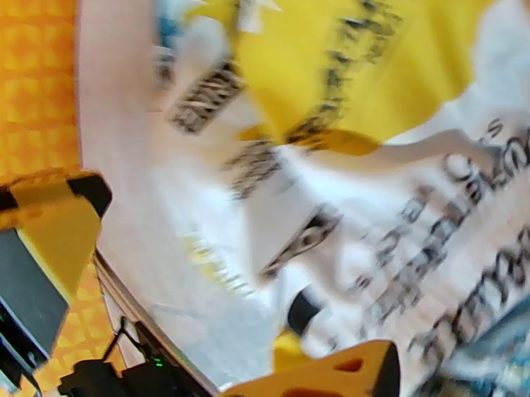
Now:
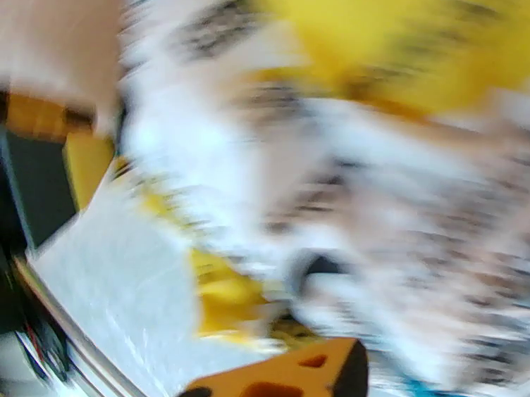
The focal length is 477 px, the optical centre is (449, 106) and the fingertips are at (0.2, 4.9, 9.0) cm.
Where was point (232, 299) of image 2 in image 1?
[291, 350]
